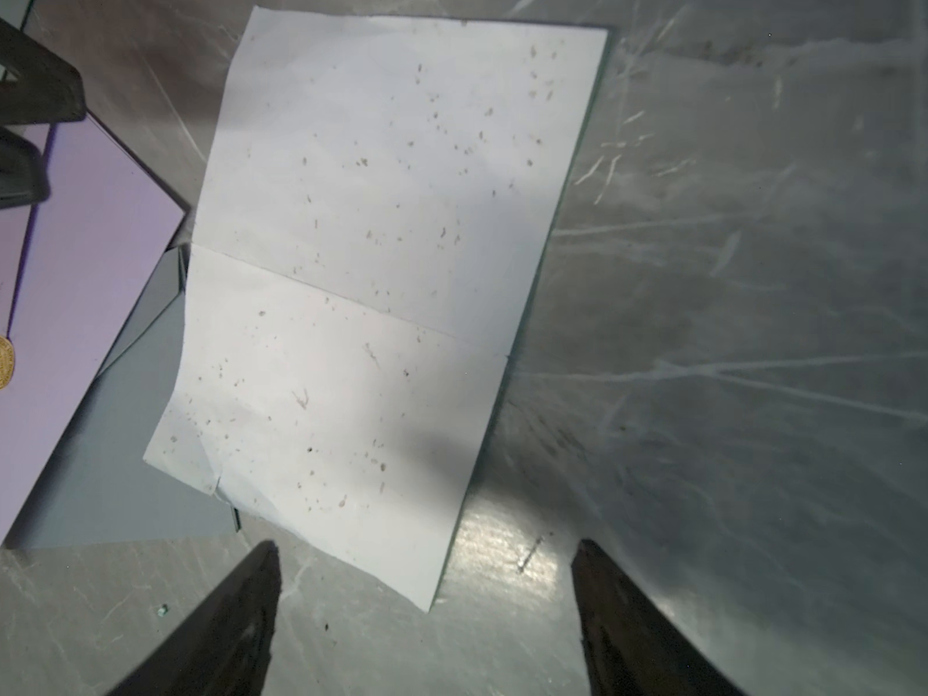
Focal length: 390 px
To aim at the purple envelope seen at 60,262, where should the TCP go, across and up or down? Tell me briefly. 171 mm left and 37 mm up, then it's aligned.
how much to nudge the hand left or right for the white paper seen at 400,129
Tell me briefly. 10 mm left.
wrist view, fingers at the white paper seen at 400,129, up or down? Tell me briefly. In the picture, up.
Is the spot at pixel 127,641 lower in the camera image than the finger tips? Yes.
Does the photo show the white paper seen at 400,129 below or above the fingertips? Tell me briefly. The white paper seen at 400,129 appears above the fingertips in the photo.
